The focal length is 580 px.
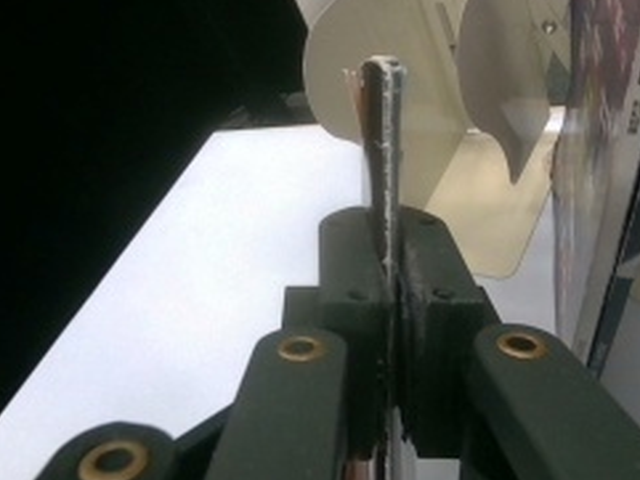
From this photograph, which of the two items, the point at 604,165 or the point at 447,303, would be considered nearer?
the point at 447,303

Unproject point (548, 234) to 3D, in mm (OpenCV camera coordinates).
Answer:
(147, -4, 370)

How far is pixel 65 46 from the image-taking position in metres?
1.347

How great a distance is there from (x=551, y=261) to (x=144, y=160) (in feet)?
4.555

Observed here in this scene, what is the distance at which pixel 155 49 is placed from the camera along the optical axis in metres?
1.556

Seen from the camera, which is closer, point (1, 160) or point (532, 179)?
point (532, 179)

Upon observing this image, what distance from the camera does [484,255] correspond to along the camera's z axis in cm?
38.0

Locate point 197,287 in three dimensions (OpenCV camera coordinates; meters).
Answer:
(-0.103, 0.040, 0.491)

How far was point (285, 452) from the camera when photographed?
0.055 m

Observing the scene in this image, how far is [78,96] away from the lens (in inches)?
54.79

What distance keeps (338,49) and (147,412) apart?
286 millimetres

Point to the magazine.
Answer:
(381,123)

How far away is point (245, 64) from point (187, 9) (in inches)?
8.63

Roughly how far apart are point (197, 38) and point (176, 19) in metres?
0.076

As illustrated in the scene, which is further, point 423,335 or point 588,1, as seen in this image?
point 588,1

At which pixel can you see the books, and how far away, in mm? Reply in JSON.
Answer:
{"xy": [638, 96], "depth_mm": 151}

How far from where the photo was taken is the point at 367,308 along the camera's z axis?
0.258 feet

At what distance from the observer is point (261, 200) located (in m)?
0.534

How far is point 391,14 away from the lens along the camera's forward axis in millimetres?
369
